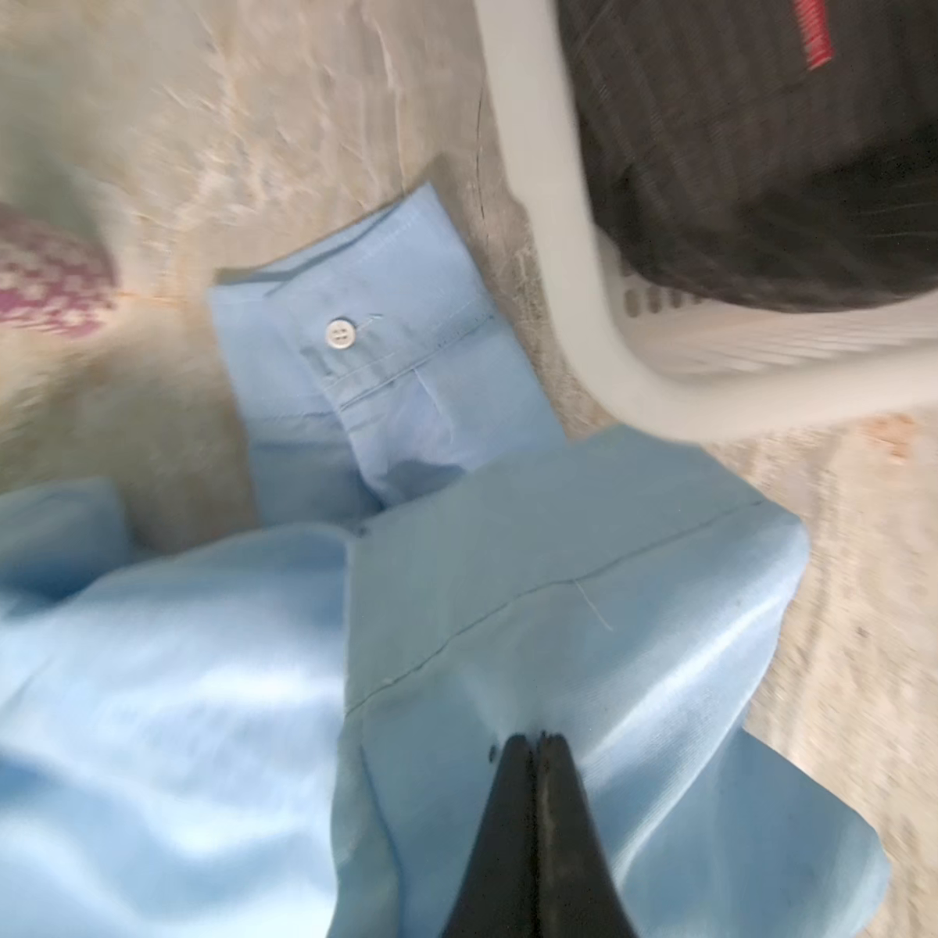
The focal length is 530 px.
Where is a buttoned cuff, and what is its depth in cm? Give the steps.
Position in the image: (378, 350)
Edges: (245, 426), (499, 310)
Size in the image = √((499 - 245)² + (426 - 310)²) = 279 px
Actual size ≈ 11.7 cm
Depth = focal length × actual size / size in the image = 530 × 11.7 / 279 = 22.2 cm
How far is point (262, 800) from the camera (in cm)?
18.1
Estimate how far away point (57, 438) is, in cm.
21.5
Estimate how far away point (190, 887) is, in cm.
19.9
